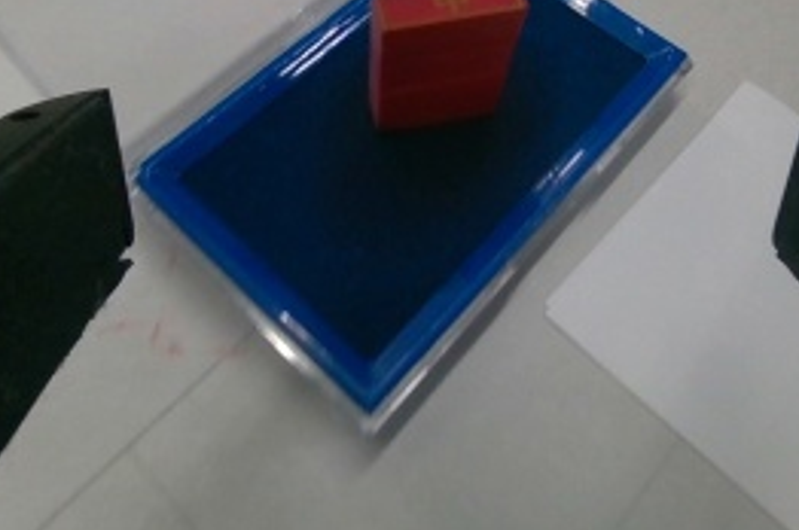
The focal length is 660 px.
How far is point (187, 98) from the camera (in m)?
0.192
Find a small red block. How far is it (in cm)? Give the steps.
Location: (449, 44)
Edge pixels: (369, 64), (520, 39)
Span in pixels = sqrt((520 - 369)^2 + (64 - 39)^2) = 153 px
Real span ≈ 3.6 cm
Distance from the camera = focal length * real span / span in pixels = 660 * 3.6 / 153 = 15.5 cm
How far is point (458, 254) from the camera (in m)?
0.160
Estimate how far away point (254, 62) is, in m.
0.199
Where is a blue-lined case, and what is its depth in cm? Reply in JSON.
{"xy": [297, 223], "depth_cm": 16.1}
